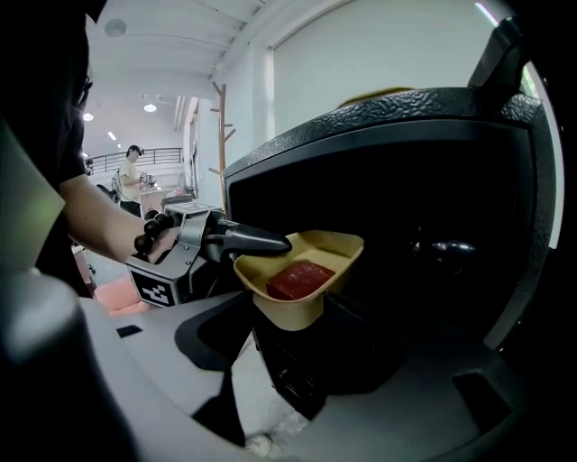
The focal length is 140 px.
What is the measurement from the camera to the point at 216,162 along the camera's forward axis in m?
1.546

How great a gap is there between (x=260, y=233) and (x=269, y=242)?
0.60 inches

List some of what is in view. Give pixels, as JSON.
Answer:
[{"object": "container", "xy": [302, 272]}]

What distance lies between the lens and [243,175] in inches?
6.98

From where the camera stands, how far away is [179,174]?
15.150 feet

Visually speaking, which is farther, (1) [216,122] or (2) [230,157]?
(1) [216,122]

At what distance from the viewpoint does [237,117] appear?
3.319 feet

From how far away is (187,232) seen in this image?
134 millimetres

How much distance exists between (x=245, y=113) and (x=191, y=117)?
19.598ft

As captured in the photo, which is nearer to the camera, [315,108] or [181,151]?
[315,108]

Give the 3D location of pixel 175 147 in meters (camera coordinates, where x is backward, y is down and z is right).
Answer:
(-4.413, -3.485, -5.040)

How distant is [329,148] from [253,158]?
10.4 centimetres

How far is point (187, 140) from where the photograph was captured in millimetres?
4319

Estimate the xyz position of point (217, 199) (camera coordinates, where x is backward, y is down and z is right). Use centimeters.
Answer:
(-171.1, -37.0, -98.9)

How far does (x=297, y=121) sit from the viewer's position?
2.700 feet

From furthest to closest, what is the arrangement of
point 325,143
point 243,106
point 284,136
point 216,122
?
point 216,122, point 243,106, point 284,136, point 325,143

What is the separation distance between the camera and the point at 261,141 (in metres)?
0.934
